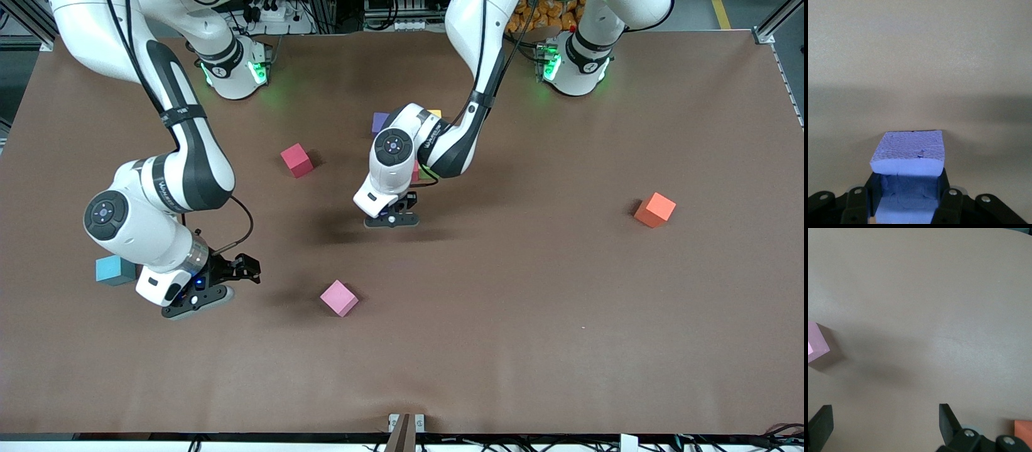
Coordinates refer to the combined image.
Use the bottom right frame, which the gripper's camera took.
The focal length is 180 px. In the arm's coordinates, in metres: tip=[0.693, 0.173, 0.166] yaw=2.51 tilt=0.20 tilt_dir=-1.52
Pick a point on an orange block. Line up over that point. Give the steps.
Orange block: pixel (1029, 435)
Where the gripper would land: (903, 376)
Error right in the picture ≈ 0.193 m
Error up in the picture ≈ -0.081 m
Picture right, in the arm's axes = (cos(yaw), sin(yaw)) = (cos(2.51), sin(2.51)) = (-0.807, 0.590)
Picture up, in the arm's axes = (-sin(yaw), cos(yaw)) = (-0.590, -0.807)
Move = error right × picture right + error up × picture up = 0.193 × (-0.807, 0.590) + (-0.081) × (-0.590, -0.807) = (-0.108, 0.179) m
Goal = tip + move = (0.693, 0.173) + (-0.108, 0.179) = (0.585, 0.352) m
Distance to move = √((-0.108)² + 0.179²) = 0.209 m
Lined up before moving (within 0.02 m)? 0.209 ≥ 0.02, so no
